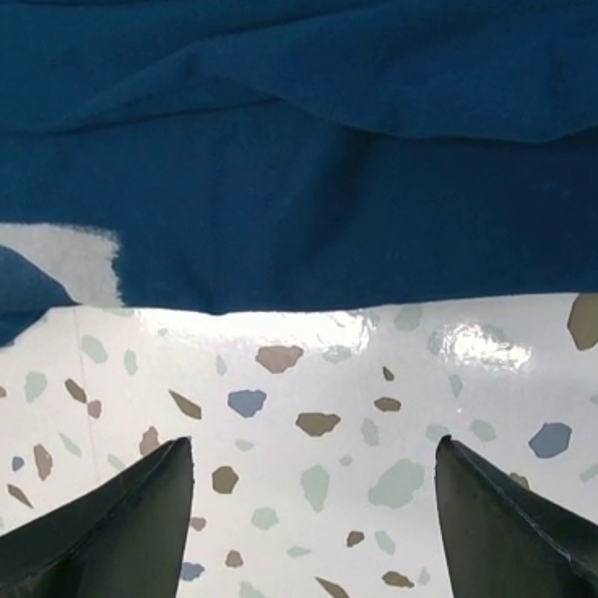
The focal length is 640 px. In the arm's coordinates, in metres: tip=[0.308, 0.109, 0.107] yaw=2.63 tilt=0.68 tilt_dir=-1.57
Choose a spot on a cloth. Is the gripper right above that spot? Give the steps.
Cloth: at (15, 148)
Going straight down, the gripper lands at: (413, 354)
Error right in the image: about -0.156 m
Error up in the image: about 0.074 m
Image right, in the arm's axes = (cos(yaw), sin(yaw)) = (cos(2.63), sin(2.63)) = (-0.872, 0.490)
Image up, in the arm's axes = (-sin(yaw), cos(yaw)) = (-0.490, -0.872)
Move = error right * image right + error up * image up = -0.156 * (-0.872, 0.490) + 0.074 * (-0.490, -0.872) = (0.100, -0.141) m
Target = tip + move = (0.308, 0.109) + (0.100, -0.141) = (0.408, -0.032) m
Length of the move = sqrt(0.100^2 + (-0.141)^2) = 0.173 m
Lined up (within 0.02 m)? 0.173 >= 0.02, so no
